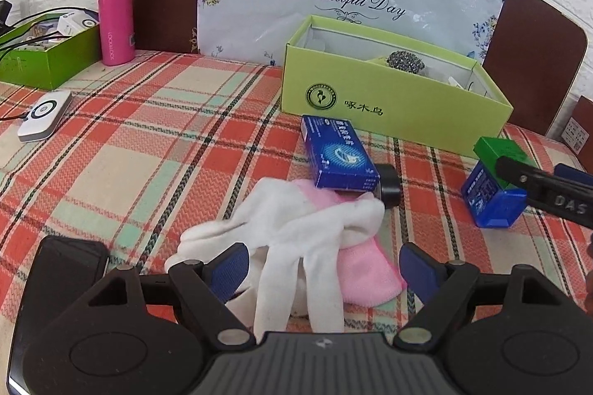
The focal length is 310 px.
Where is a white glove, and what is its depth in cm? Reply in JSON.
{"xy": [286, 244], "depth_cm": 20.0}
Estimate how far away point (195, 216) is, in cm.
23.9
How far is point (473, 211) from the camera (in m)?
0.30
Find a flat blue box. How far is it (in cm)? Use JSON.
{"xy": [338, 153], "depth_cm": 28.5}
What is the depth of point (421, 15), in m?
0.41
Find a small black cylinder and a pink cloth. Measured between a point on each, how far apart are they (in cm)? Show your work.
Small black cylinder: at (390, 186), depth ≈ 27.0 cm
Pink cloth: at (369, 265), depth ≈ 21.7 cm
Gap across the image ≈ 6.1 cm
Depth gap = 27.0 - 21.7 = 5.3 cm
Total distance = √(gap across the image² + depth gap²) = √(6.1² + 5.3²) = 8.1 cm
